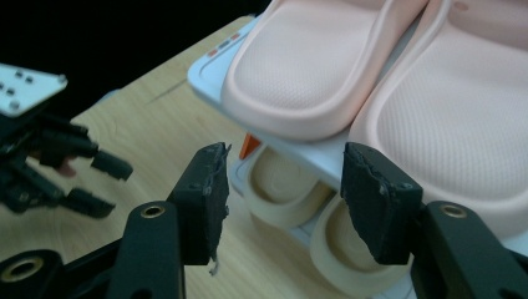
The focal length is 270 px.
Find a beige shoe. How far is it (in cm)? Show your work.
Location: (287, 194)
Edges: (248, 172), (313, 213)
Span in the image = sqrt((313 - 248)**2 + (213 - 172)**2) = 77 px
Physical span ~ 7.9 cm
Depth = focal length * physical span / span in the image = 270 * 7.9 / 77 = 27.7 cm
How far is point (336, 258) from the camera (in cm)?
22.5
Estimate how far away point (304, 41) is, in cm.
21.2
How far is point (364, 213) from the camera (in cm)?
8.6
